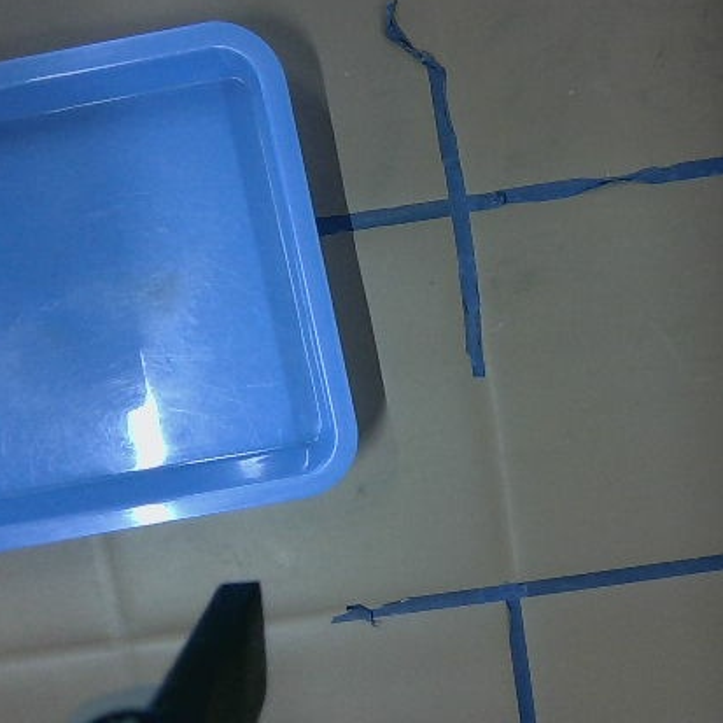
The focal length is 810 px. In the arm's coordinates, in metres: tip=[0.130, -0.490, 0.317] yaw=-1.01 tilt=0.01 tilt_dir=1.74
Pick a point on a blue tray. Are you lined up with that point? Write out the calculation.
Blue tray: pixel (114, 356)
Going straight down, the gripper lands at: (475, 353)
Gap right in the image ≈ -0.214 m
Gap up in the image ≈ 0.002 m
Image right, in the arm's axes = (cos(yaw), sin(yaw)) = (cos(-1.01), sin(-1.01)) = (0.532, -0.847)
Image up, in the arm's axes = (-sin(yaw), cos(yaw)) = (0.847, 0.532)
Move = gap right × image right + gap up × image up = -0.214 × (0.532, -0.847) + 0.002 × (0.847, 0.532) = (-0.112, 0.182) m
Target = tip + move = (0.130, -0.490) + (-0.112, 0.182) = (0.018, -0.308) m
Distance to move = √((-0.112)² + 0.182²) = 0.214 m
Lined up (within 0.02 m)? 0.214 ≥ 0.02, so no
